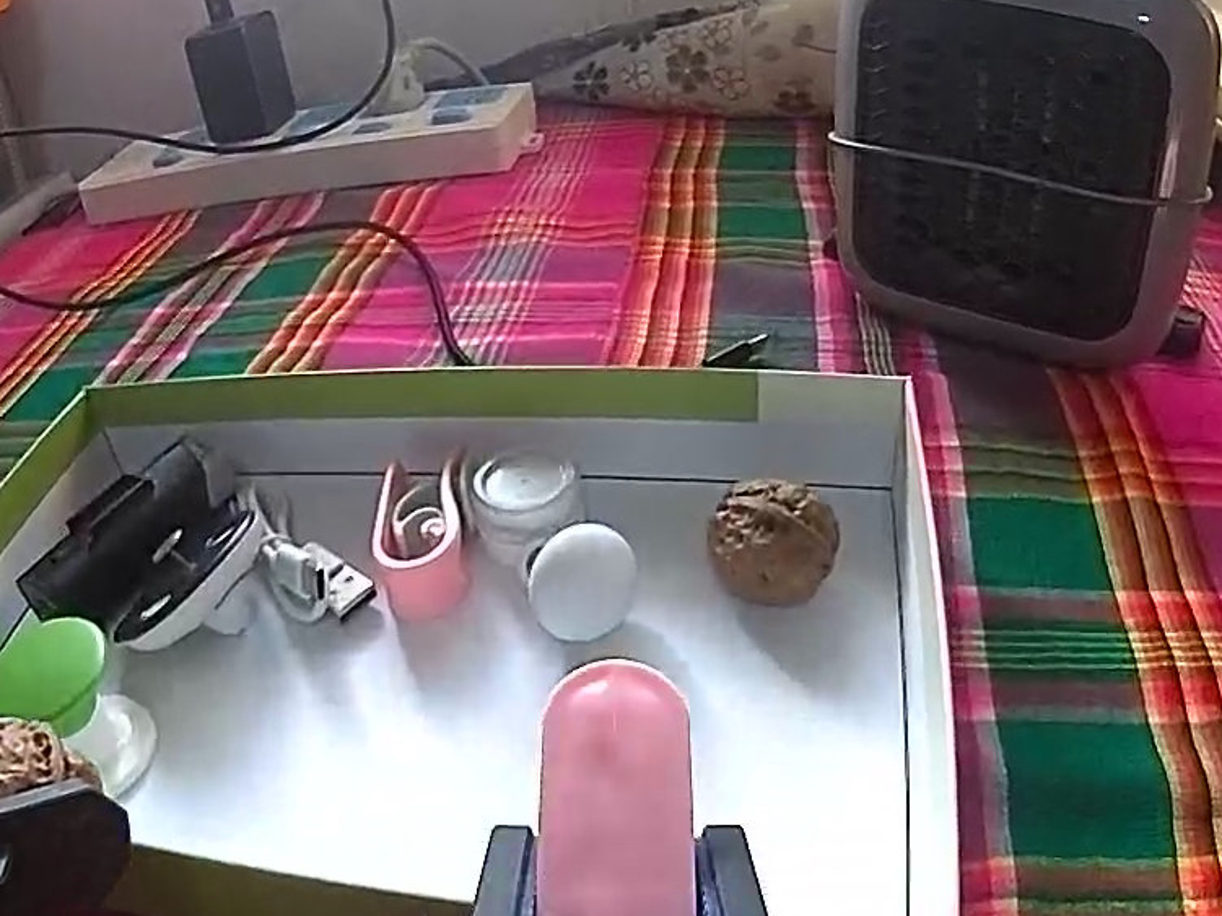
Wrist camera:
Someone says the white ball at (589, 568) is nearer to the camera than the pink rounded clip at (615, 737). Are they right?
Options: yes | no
no
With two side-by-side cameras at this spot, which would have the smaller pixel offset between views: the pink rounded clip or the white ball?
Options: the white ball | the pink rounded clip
the white ball
